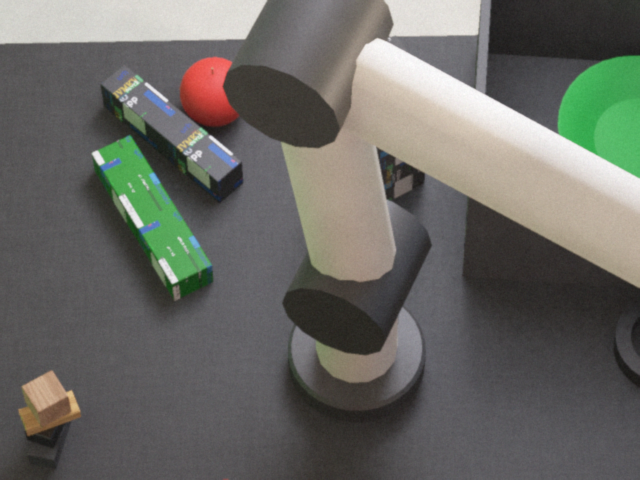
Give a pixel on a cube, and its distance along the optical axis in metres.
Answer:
(46, 399), 2.295 metres

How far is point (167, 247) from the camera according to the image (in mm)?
2450

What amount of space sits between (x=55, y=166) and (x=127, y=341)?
236mm

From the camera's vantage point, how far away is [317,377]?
2.369 m

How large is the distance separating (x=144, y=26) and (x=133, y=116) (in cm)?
128.3

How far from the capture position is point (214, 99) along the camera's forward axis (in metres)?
2.518

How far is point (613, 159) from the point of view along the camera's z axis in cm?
247.3

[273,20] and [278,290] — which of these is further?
[278,290]

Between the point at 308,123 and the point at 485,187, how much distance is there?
160 millimetres

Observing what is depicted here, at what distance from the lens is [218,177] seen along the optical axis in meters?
2.485

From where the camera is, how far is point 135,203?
2478mm

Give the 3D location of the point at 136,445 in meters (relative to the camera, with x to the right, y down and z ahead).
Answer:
(-0.187, 0.209, 2.370)

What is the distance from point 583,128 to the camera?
247.9 cm

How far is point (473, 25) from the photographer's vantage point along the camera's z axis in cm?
379.7

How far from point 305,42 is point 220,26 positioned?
1891 millimetres

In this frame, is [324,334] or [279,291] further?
[279,291]

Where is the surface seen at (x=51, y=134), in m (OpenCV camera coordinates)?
(-0.296, -0.116, 2.569)
